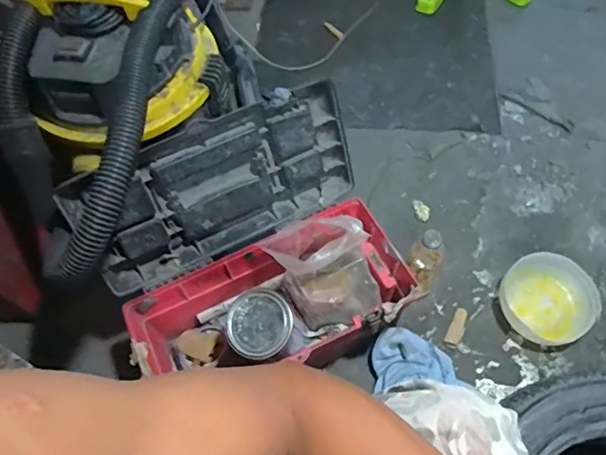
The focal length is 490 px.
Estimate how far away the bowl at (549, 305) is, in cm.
87.2
